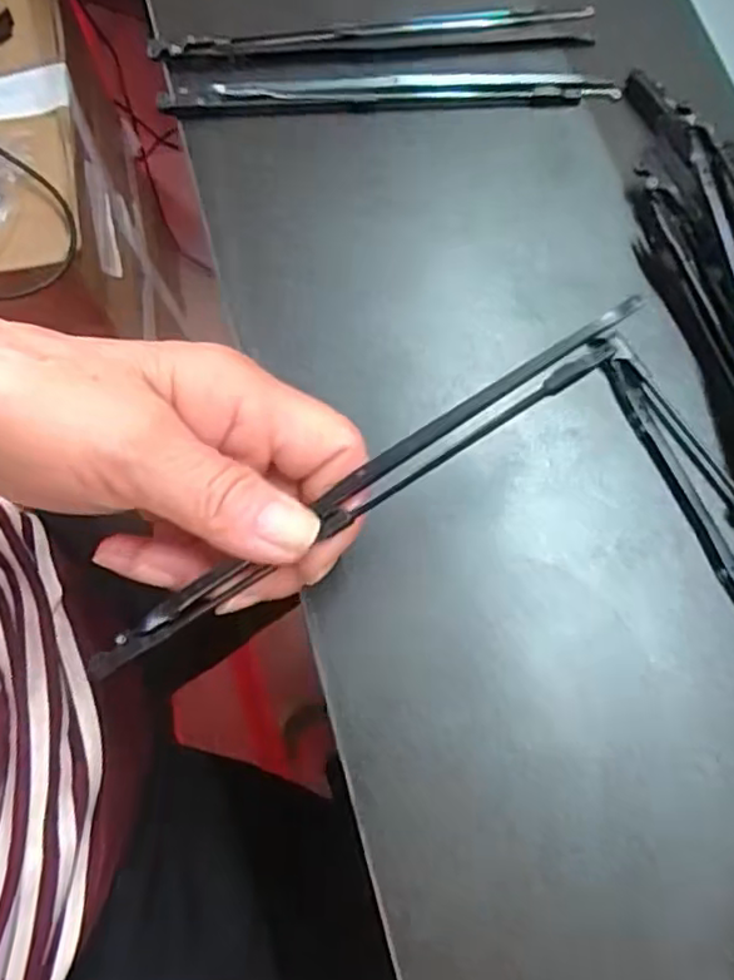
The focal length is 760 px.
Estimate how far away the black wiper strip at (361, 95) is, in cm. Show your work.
Edges: (158, 101), (619, 86)
Real size ≈ 19.4 cm
Size in the image = sqrt((619 - 158)^2 + (101 - 86)^2) = 461 px
Depth = focal length * real size / size in the image = 760 * 19.4 / 461 = 32.0 cm
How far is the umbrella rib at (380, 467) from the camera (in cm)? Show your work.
Edges: (91, 672), (641, 303)
Real size ≈ 19.2 cm
Size in the image = sqrt((641 - 91)^2 + (672 - 303)^2) = 662 px
Depth = focal length * real size / size in the image = 760 * 19.2 / 662 = 22.0 cm
